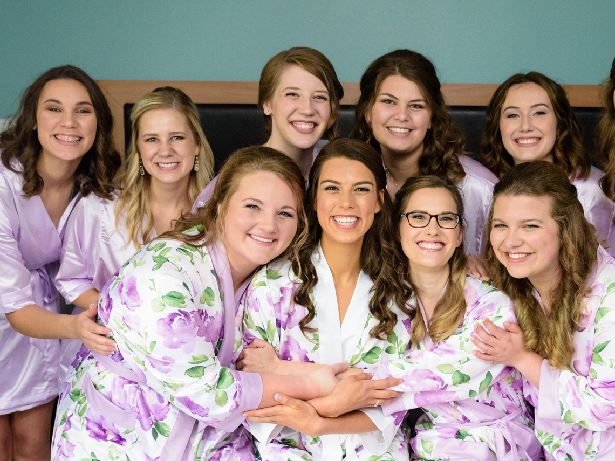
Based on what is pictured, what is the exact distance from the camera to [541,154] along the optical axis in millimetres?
2125

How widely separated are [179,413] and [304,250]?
18.6 inches

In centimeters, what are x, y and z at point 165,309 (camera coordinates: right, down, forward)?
(-29, 16, 161)

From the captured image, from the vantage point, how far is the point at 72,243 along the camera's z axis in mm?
2222

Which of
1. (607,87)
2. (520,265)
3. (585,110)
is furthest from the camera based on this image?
(585,110)

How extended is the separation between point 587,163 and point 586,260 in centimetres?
59

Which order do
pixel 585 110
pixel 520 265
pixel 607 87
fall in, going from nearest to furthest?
1. pixel 520 265
2. pixel 607 87
3. pixel 585 110

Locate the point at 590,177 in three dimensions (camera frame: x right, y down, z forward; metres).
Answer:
(0.83, -0.16, 2.17)

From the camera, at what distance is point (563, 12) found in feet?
9.05

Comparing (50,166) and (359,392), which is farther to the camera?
(50,166)

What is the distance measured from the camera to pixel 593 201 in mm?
2132

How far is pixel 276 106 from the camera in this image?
217 cm

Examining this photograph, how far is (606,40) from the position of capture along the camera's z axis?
2.75 meters

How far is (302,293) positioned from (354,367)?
216mm

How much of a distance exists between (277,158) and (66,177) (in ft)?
2.59

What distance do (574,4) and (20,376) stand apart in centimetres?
228

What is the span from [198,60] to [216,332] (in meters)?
1.41

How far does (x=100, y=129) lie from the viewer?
89.6 inches

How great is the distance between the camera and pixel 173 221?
1.99 meters

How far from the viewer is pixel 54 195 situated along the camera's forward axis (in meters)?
2.31

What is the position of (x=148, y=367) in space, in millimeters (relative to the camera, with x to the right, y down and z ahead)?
(-335, 292, 1646)

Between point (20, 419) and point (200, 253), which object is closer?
point (200, 253)
